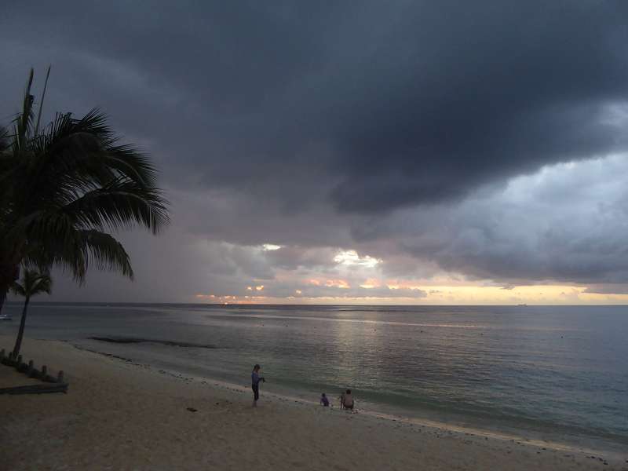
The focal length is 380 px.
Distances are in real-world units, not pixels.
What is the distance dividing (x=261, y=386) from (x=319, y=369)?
10011 millimetres

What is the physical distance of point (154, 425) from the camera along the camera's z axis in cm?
1248

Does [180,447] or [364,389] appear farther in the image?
[364,389]

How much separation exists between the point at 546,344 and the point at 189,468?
7454cm

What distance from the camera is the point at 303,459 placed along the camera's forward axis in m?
11.0

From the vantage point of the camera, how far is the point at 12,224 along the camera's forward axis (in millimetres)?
9062

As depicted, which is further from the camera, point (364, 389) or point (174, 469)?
point (364, 389)

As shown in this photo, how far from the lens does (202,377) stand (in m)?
30.8

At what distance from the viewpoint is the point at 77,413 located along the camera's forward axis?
12344 millimetres

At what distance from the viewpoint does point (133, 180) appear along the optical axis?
32.7 ft

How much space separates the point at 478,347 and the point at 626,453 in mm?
46135

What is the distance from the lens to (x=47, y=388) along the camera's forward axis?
13.9 m

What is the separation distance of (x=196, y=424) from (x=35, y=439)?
487 centimetres

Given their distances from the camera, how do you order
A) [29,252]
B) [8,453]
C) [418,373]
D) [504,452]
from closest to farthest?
[8,453]
[29,252]
[504,452]
[418,373]

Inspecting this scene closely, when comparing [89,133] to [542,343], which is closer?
[89,133]

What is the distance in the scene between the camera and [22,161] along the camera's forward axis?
30.2 ft

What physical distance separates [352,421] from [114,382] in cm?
1253

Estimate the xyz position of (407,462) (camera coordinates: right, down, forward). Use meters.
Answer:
(2.93, 7.09, 11.84)

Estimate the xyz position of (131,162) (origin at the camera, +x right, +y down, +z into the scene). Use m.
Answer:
(-4.67, -1.86, 9.70)

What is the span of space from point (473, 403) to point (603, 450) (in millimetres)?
8680

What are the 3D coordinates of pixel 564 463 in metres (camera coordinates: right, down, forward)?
(9.14, 8.34, 13.88)

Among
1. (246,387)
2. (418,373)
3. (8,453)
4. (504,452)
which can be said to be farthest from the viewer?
(418,373)

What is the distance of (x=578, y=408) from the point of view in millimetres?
25484
